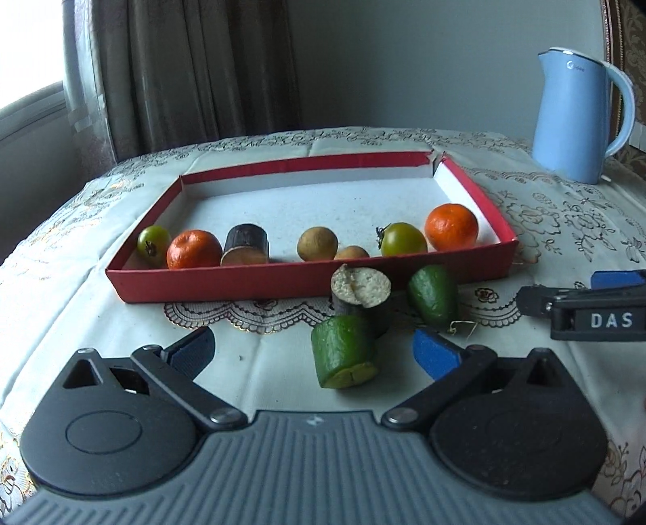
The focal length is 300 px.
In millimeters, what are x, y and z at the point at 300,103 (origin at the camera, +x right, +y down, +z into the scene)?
(-66, -688, 1232)

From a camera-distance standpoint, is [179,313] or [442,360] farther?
[179,313]

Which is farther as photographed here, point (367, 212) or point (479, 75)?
point (479, 75)

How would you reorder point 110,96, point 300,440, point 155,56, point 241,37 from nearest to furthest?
point 300,440 < point 110,96 < point 155,56 < point 241,37

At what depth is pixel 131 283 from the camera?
19.8 centimetres

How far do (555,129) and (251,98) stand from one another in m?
1.061

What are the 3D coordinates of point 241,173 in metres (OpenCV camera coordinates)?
(-0.088, -0.099, 0.345)

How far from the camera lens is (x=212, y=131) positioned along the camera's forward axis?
0.872 meters

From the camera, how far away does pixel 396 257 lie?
0.181 m

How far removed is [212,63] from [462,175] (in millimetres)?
868

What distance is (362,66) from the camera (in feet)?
3.341

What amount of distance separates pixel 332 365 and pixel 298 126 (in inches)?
52.14

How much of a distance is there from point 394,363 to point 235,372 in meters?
0.092

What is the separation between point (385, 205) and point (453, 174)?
0.298 feet

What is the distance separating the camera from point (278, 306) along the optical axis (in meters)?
0.204

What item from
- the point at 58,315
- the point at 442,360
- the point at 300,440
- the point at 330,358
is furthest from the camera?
the point at 58,315

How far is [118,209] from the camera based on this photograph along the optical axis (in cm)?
37.1

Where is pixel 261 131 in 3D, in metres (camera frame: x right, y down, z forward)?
(-0.221, -0.517, 1.158)

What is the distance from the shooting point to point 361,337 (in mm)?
144

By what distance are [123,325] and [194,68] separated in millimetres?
852

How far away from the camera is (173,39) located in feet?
2.056

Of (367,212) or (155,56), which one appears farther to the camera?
(155,56)

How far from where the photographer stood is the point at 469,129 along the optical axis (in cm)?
96.9
